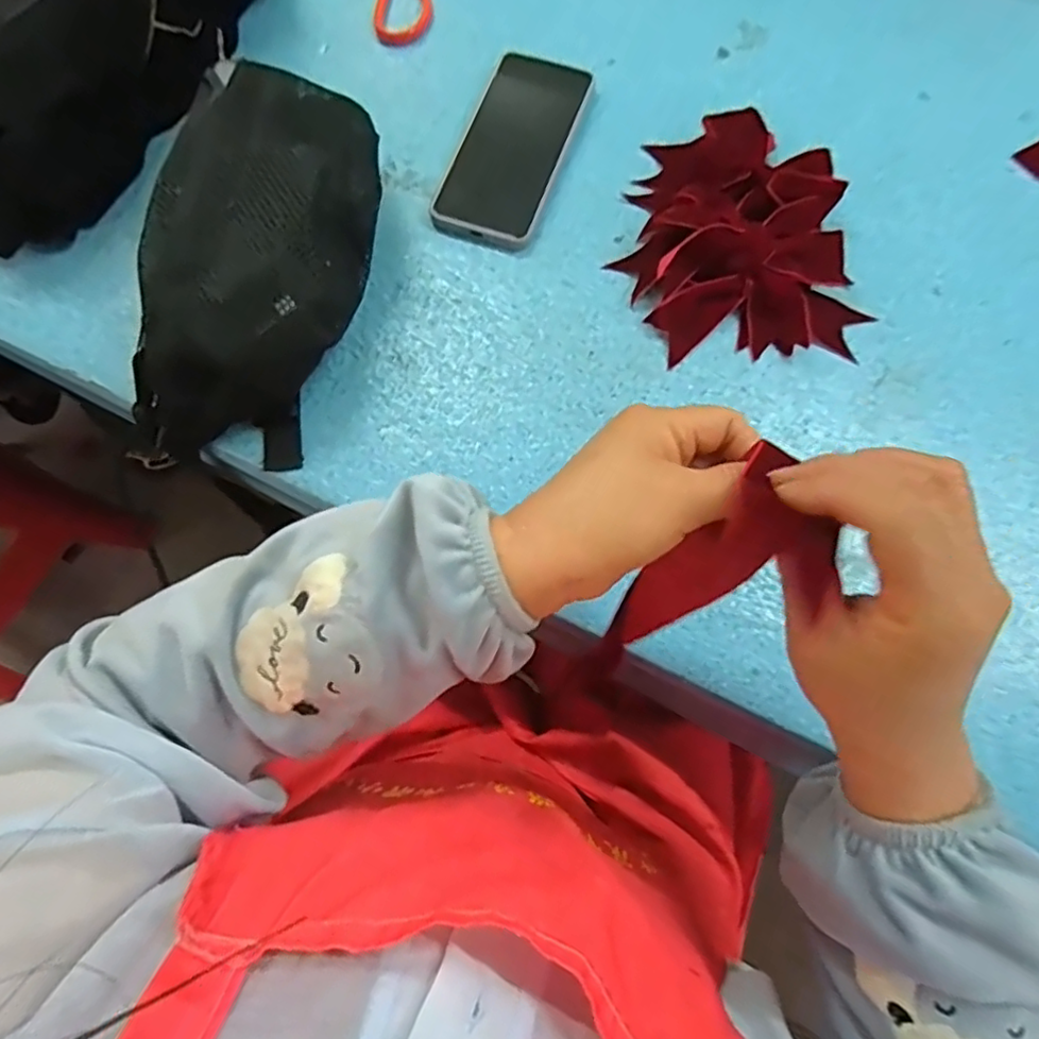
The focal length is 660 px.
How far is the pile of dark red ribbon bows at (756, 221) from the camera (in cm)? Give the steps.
Edge pixels: (605, 265), (844, 264)
Actual span across the view ≈ 16.6 cm
Span in the image = √((844 − 605)² + (265 − 264)²) = 239 px
Distance = focal length × actual span ÷ span in the image = 660 × 16.6 ÷ 239 = 45.8 cm
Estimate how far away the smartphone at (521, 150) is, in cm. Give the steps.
Edge pixels: (550, 61), (474, 237)
Actual span across the view ≈ 14.4 cm
Span in the image = √((550 − 474)² + (237 − 61)²) = 192 px
Distance = focal length × actual span ÷ span in the image = 660 × 14.4 ÷ 192 = 49.5 cm
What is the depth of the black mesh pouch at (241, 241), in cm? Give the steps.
Edge pixels: (251, 61), (159, 468)
Actual span across the view ≈ 27.1 cm
Span in the image = √((251 − 159)² + (468 − 61)²) = 417 px
Distance = focal length × actual span ÷ span in the image = 660 × 27.1 ÷ 417 = 42.9 cm
